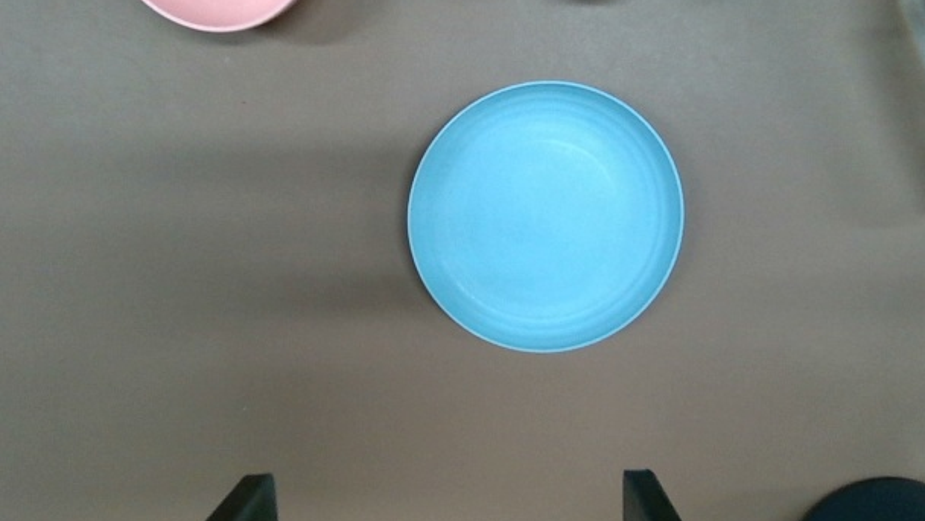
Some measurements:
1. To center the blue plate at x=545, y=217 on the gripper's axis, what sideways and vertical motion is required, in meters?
0.055 meters to the right, 0.062 meters up
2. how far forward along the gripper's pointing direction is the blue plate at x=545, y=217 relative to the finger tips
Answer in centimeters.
29.1 centimeters
